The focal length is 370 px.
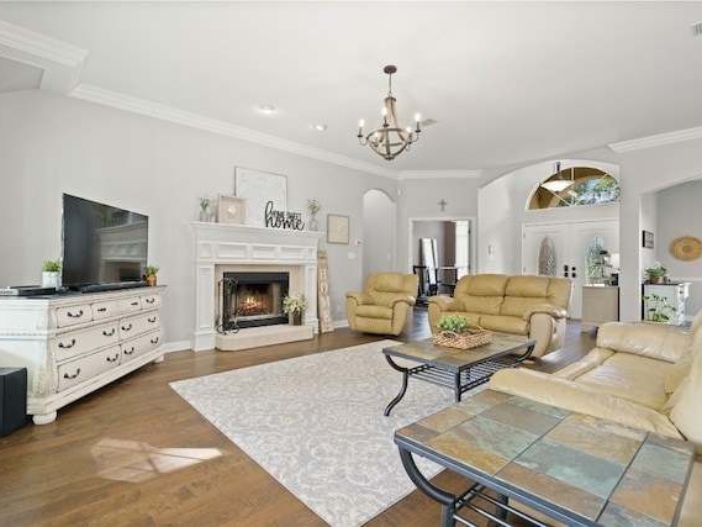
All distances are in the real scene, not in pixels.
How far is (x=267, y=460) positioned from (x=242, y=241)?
3411 millimetres

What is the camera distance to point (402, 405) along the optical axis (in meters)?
2.99

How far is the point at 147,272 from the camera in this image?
4.02 m

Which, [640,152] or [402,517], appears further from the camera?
[640,152]

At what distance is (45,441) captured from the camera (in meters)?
2.28

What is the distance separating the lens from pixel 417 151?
6.22 metres

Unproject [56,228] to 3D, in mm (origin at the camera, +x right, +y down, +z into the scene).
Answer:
(-2940, -344, 3629)

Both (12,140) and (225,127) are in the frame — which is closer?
(12,140)

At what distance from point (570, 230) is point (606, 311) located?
2.28 m

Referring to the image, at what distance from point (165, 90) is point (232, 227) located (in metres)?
1.71

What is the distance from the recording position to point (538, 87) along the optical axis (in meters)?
3.93

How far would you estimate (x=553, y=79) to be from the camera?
3771 millimetres

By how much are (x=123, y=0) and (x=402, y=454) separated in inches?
130

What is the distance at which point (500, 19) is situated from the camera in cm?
281

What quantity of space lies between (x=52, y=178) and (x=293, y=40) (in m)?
2.76

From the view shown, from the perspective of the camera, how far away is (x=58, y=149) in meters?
3.68

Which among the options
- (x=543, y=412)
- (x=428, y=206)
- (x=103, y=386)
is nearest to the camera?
(x=543, y=412)

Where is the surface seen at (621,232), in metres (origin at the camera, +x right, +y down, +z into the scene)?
(4.12, -0.47, 5.87)

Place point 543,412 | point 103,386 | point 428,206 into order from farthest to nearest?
point 428,206 > point 103,386 > point 543,412

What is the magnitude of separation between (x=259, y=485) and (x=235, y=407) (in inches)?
41.2

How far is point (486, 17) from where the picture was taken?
279cm

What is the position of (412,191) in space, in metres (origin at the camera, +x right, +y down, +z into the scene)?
(1.23, -1.44, 7.60)

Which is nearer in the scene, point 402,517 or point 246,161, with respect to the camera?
point 402,517
